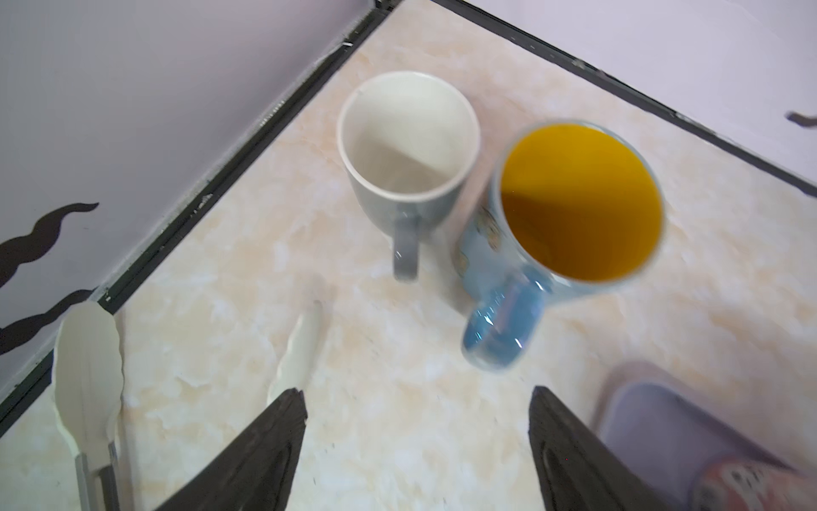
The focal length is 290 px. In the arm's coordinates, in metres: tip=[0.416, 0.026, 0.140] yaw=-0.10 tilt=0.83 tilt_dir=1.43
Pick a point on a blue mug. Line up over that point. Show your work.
Blue mug: pixel (512, 284)
Going straight down, the gripper lands at: (405, 379)
Error right in the picture ≈ 0.049 m
Error up in the picture ≈ 0.045 m
Picture right, in the arm's axes = (cos(yaw), sin(yaw)) = (cos(-0.10), sin(-0.10)) = (0.995, -0.100)
Picture up, in the arm's axes = (-sin(yaw), cos(yaw)) = (0.100, 0.995)
Move = error right × picture right + error up × picture up = 0.049 × (0.995, -0.100) + 0.045 × (0.100, 0.995) = (0.053, 0.040) m
New position = tip + move = (0.416, 0.026) + (0.053, 0.040) = (0.469, 0.066) m
Length of the move = √(0.053² + 0.040²) = 0.066 m
Already lined up (within 0.02 m)? 0.066 ≥ 0.02, so no
